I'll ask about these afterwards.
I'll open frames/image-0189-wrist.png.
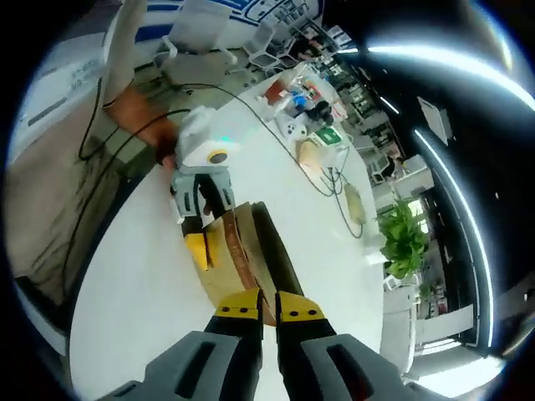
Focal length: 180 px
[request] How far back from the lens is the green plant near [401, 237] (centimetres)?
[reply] 57.8
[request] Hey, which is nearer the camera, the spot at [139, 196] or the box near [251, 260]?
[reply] box near [251, 260]
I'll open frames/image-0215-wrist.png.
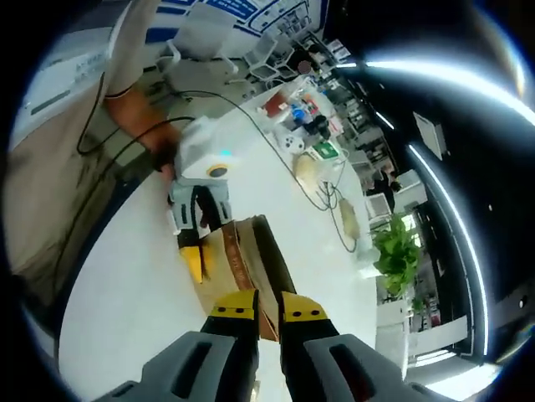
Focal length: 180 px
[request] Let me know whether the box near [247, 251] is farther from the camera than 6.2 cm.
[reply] Yes.
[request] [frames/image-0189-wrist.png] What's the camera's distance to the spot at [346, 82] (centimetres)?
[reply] 443.7
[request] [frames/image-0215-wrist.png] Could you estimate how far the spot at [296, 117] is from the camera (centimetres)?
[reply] 70.5
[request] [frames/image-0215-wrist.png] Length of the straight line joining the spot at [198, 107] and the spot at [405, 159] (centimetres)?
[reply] 573.9
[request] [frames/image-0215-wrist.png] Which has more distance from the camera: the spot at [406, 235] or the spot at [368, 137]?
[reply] spot at [368, 137]
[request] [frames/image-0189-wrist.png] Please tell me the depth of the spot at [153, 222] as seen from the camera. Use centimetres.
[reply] 22.3
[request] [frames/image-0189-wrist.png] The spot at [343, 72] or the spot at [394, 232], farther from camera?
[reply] spot at [343, 72]
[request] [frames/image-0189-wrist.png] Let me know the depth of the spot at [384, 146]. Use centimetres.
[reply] 474.7
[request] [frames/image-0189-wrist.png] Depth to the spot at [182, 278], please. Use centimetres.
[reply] 22.5
